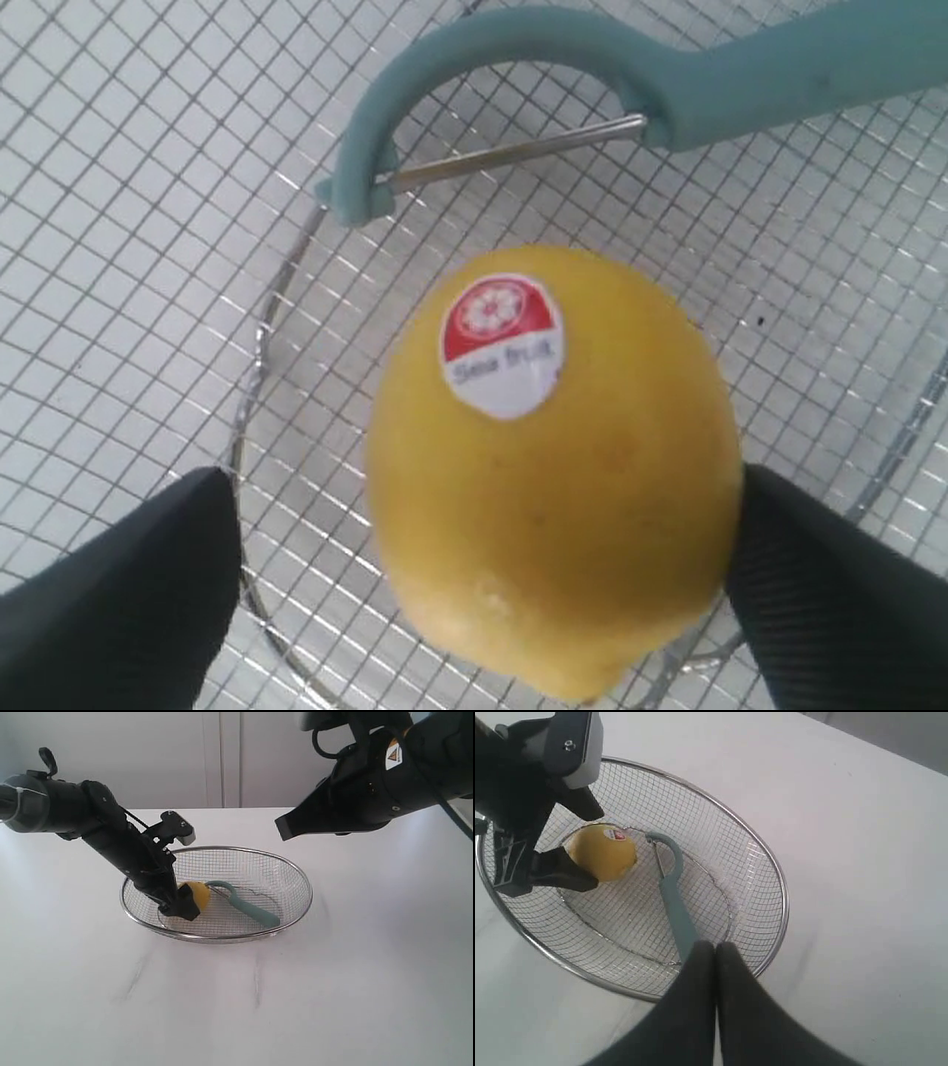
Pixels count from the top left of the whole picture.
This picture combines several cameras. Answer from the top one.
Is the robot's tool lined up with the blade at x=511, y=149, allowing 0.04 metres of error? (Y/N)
N

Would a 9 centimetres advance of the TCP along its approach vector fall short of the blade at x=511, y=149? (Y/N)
N

